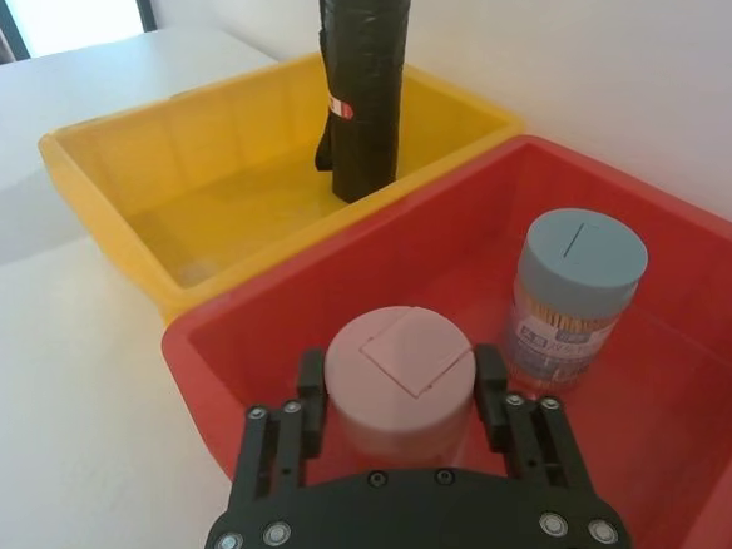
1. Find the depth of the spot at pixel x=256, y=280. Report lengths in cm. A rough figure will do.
roughly 20 cm
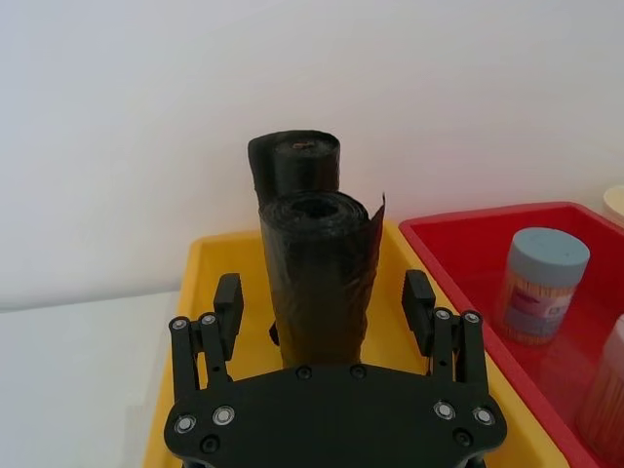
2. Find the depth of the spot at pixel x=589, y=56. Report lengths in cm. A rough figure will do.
roughly 36 cm
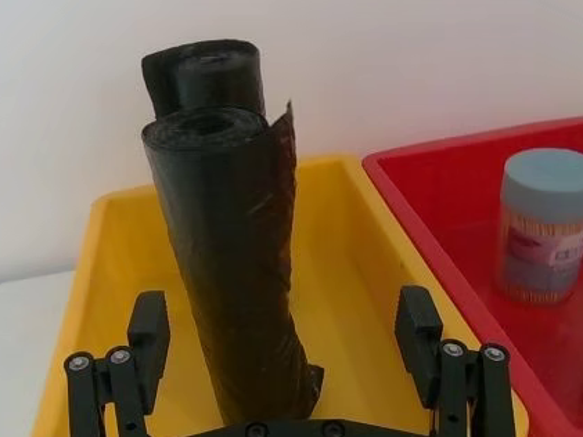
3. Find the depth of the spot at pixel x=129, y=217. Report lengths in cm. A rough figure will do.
roughly 36 cm
